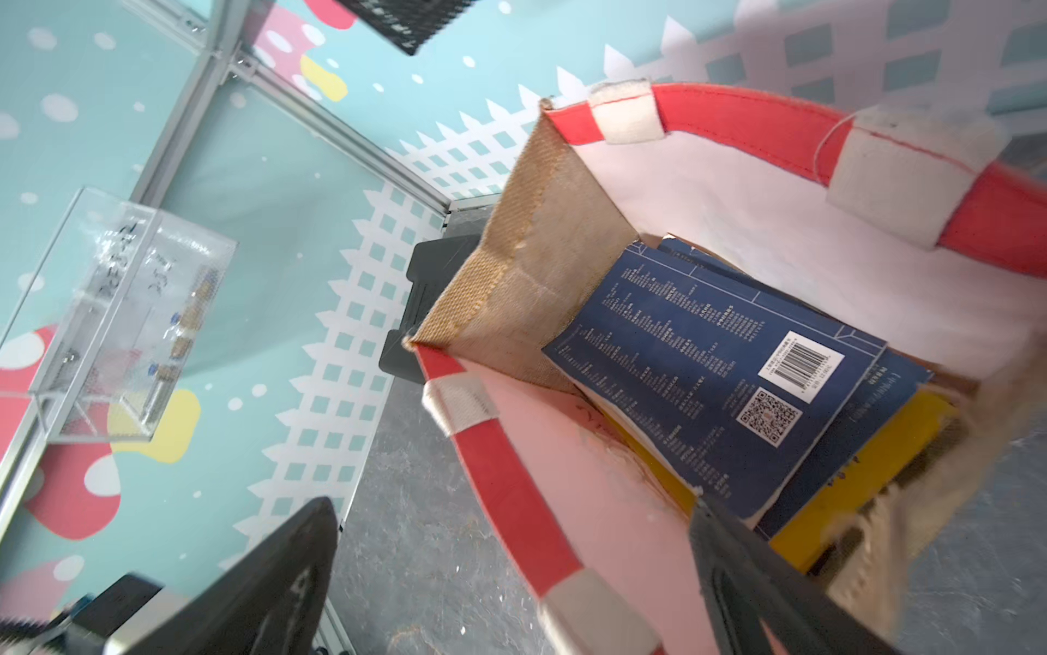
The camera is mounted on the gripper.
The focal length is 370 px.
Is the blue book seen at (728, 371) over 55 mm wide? yes
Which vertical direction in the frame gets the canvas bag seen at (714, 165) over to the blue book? down
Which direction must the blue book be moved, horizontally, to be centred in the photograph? left
